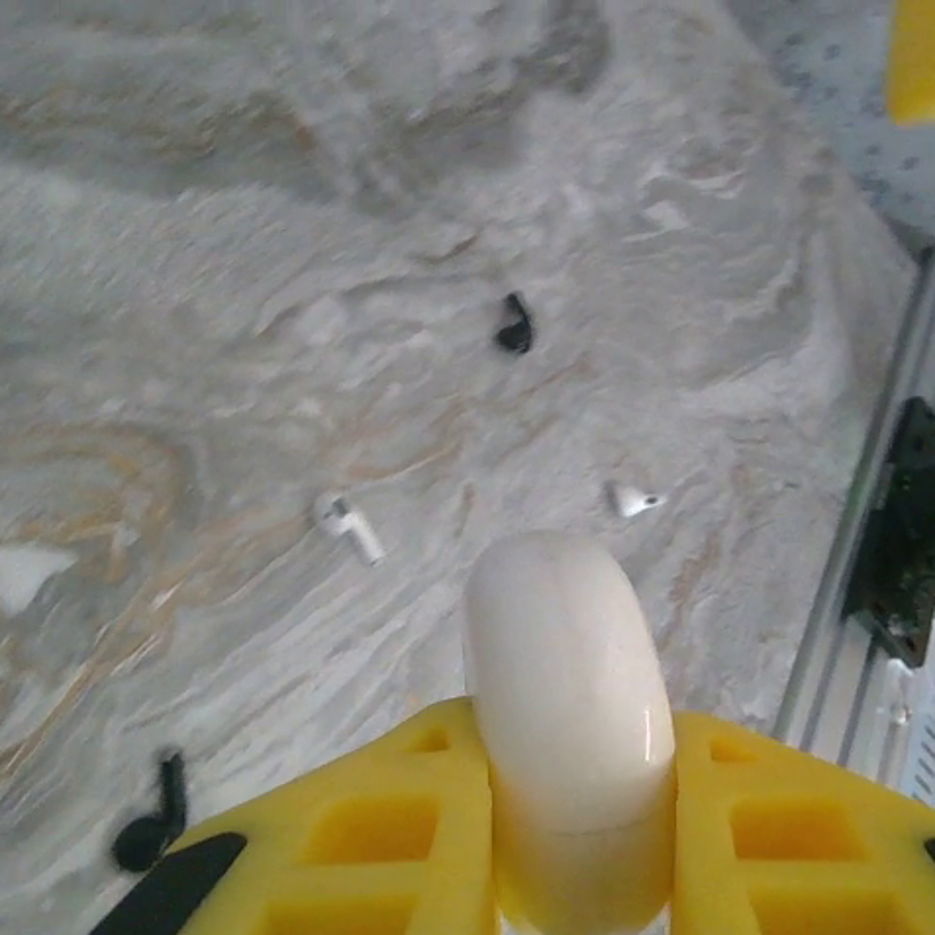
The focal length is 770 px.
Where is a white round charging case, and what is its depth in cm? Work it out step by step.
Location: (563, 647)
Opposite edges: (487, 748), (670, 717)
Span in the image = sqrt((670 - 487)^2 + (748 - 717)^2) = 186 px
True span: about 1.9 cm
Distance = focal length * true span / span in the image = 770 * 1.9 / 186 = 7.9 cm
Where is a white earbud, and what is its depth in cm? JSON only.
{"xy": [347, 526], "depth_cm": 28.0}
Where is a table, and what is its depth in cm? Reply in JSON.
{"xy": [171, 177], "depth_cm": 27.9}
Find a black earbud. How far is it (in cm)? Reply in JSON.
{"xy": [514, 330], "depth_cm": 34.6}
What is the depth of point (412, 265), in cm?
33.2
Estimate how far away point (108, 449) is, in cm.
24.1
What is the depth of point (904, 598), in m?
0.470
